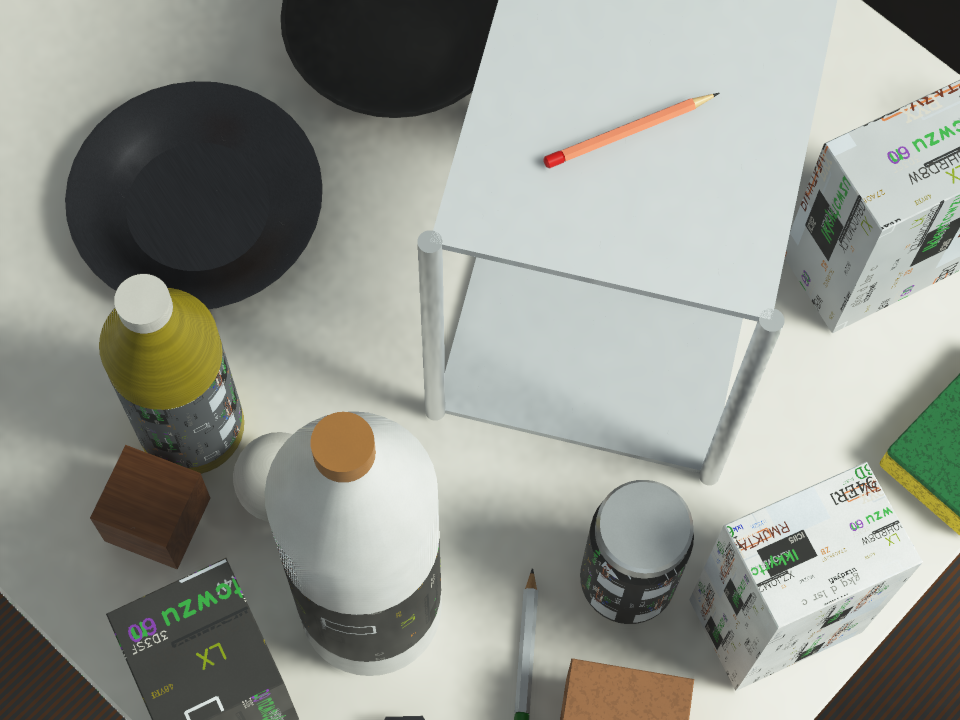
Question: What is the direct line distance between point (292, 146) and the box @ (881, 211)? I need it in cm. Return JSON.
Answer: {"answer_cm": 40.4}

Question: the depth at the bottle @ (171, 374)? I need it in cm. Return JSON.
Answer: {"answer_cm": 105.1}

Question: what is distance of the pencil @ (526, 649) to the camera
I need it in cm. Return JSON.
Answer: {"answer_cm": 114.2}

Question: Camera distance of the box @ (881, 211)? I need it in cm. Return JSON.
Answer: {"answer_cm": 109.1}

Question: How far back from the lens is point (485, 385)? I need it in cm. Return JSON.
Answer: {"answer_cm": 120.9}

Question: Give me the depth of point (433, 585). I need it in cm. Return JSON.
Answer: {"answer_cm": 104.7}

